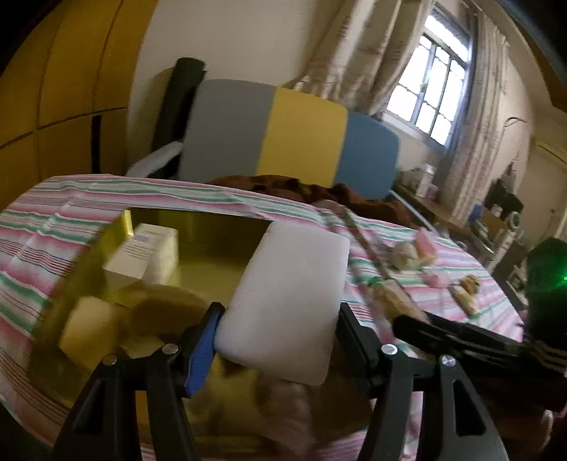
How wide is the white sponge at (278,324), for grasping purposes (metres)? Digits only.

0.057

How far into the scene is the gold tray, counting from the camera (metres)? Digits only.

0.319

How far back from the lens is the white sponge at (278,324) (metres)? Digits only.

0.105

Roughly how far is the white sponge at (278,324) from the gold tray at (217,245) in the actual scene (metres)? Digits only.

0.236

